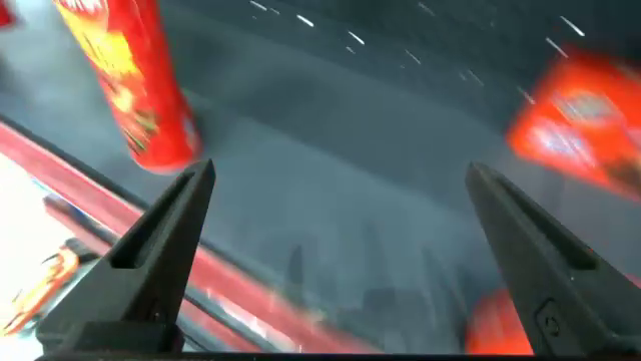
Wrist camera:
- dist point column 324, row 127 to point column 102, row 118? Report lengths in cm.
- 23.2 cm
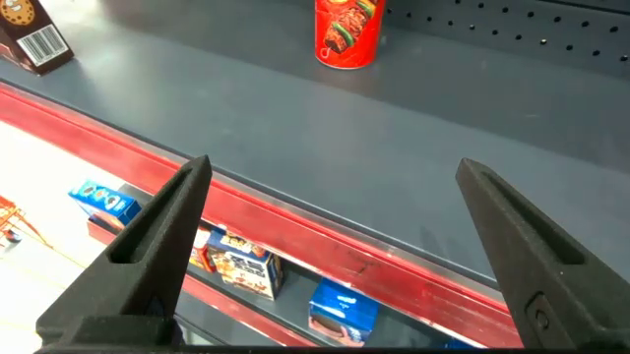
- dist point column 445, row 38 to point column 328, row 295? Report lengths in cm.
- 34.9 cm
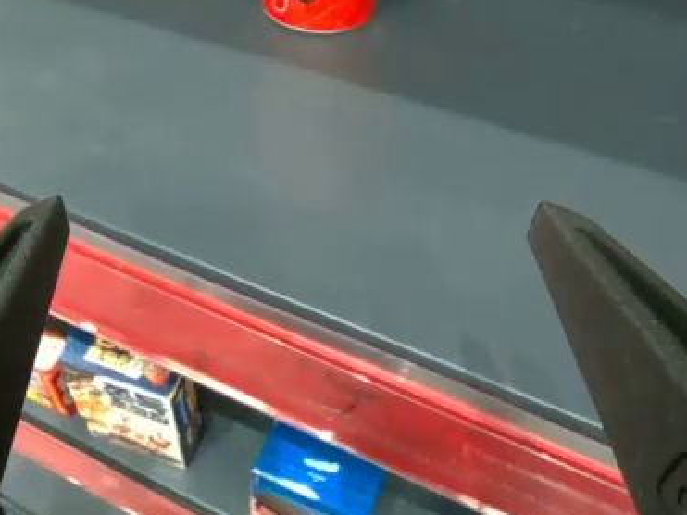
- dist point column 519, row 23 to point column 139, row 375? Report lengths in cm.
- 33.5 cm
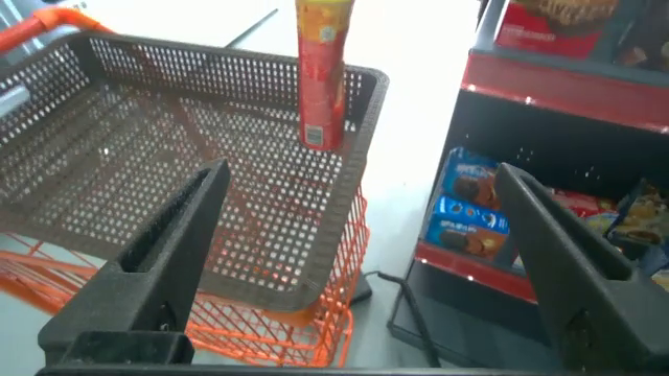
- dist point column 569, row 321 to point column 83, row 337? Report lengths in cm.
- 10.7 cm
